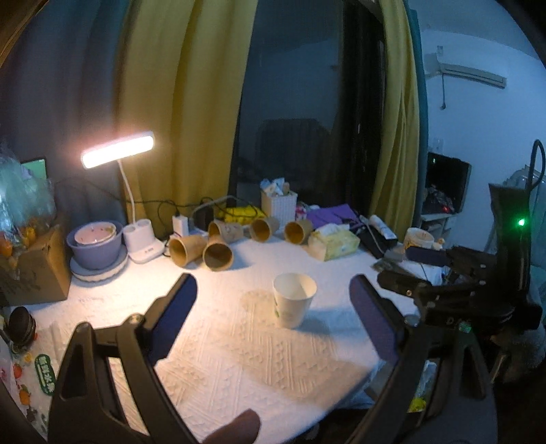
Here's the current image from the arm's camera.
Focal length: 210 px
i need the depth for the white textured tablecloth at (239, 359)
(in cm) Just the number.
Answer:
26.4
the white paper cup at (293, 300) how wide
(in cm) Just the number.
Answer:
5.8
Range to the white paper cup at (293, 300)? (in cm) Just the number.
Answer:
29.3
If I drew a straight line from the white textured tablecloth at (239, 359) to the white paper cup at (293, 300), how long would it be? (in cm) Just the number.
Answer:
12.7
